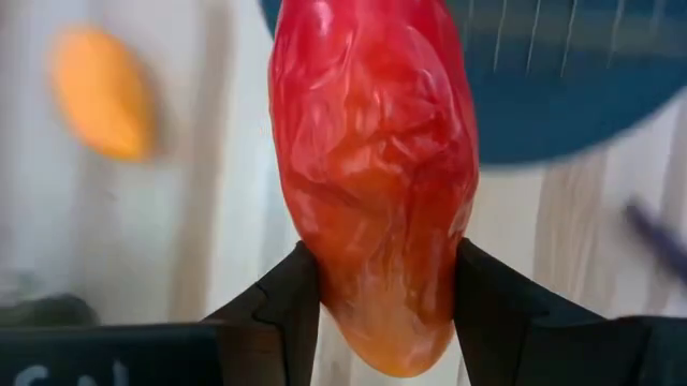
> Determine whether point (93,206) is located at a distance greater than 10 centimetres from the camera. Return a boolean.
True
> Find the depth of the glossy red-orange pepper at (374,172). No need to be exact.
8 centimetres.
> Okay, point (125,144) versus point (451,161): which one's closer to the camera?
Point (451,161).
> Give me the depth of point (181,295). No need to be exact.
31 centimetres.
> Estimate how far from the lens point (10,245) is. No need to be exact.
32 centimetres.
